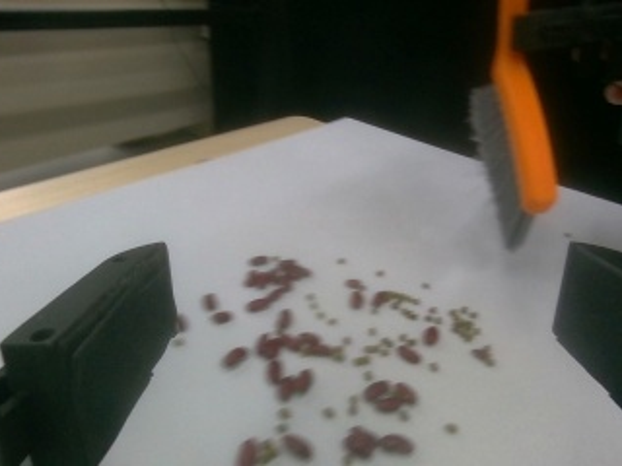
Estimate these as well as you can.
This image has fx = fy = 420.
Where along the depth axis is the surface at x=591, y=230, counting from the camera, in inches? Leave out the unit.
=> 16.5
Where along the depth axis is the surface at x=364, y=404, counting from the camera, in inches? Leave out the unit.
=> 9.1
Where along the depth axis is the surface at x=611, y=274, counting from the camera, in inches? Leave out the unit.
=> 3.0
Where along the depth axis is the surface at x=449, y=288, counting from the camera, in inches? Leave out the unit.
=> 12.7
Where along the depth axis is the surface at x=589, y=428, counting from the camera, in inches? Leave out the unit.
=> 8.9
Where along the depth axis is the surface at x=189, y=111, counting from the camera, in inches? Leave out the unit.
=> 66.4
